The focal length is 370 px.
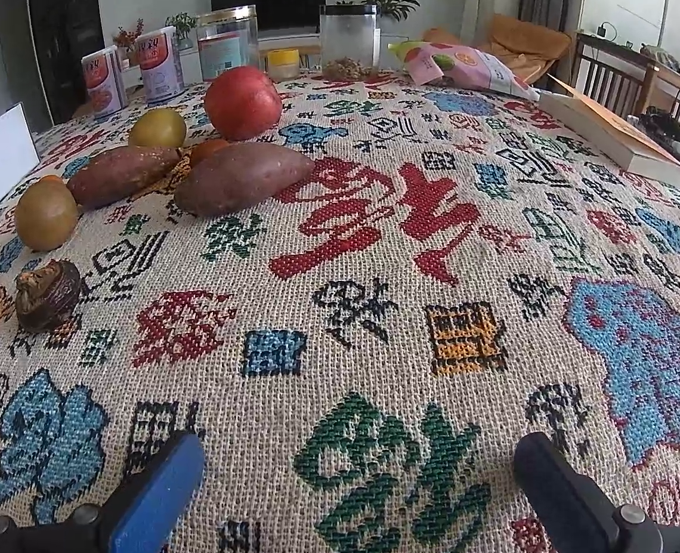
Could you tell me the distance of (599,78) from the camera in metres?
1.484

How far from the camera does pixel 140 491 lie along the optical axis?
0.216ft

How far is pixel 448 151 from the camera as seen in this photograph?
25.4 cm

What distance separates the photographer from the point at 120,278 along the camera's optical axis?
0.171m

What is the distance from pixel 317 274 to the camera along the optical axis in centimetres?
16.6

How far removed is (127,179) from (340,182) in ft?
0.493

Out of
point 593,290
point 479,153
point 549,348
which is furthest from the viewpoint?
point 479,153

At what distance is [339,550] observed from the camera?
8.1 cm

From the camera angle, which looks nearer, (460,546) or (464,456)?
(460,546)

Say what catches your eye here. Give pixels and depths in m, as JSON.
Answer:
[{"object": "book", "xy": [614, 139], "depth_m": 0.294}]

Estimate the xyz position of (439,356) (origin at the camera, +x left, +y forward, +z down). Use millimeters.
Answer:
(-37, 131, 29)

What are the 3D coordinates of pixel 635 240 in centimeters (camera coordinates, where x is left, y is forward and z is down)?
(-20.3, 19.4, -3.4)

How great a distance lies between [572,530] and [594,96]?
7.756ft

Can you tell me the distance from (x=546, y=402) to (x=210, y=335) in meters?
0.132

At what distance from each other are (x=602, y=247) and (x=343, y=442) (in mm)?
194

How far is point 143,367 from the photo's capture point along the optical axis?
12.9 centimetres

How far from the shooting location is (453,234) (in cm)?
18.8

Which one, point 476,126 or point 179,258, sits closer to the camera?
point 179,258
